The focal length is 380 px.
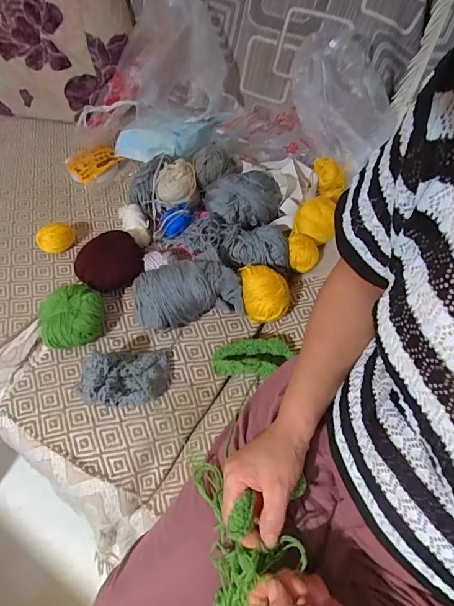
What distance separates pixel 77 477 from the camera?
1.585ft

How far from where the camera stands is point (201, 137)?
0.80 metres

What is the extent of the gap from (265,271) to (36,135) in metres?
0.70

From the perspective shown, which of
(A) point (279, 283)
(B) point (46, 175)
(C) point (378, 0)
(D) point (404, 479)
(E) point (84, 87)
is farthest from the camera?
(E) point (84, 87)

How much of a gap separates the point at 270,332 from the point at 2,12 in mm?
975

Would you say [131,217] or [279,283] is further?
[131,217]

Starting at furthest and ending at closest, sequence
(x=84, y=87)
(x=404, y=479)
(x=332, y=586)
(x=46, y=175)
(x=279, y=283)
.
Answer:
(x=84, y=87) → (x=46, y=175) → (x=279, y=283) → (x=332, y=586) → (x=404, y=479)

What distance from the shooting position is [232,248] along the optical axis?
0.62m

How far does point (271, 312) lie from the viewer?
1.822 ft

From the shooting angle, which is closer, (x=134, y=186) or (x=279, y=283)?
(x=279, y=283)

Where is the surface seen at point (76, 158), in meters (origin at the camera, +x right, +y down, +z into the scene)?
(-0.309, -0.298, 0.788)

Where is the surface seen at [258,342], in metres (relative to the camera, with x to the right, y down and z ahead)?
(0.047, 0.058, 0.563)

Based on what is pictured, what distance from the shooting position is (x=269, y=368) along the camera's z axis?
0.52 meters

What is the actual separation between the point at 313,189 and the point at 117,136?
423 millimetres

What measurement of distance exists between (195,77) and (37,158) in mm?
382

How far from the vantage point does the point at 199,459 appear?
0.49 m

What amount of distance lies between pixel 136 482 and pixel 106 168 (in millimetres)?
604

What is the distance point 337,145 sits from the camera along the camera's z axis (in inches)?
26.77

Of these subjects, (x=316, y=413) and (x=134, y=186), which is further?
(x=134, y=186)

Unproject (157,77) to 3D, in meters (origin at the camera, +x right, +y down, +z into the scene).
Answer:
(-0.144, -0.463, 0.789)

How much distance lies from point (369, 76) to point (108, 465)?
0.76m

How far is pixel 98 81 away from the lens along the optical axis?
0.89 m

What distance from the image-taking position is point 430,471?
0.30m
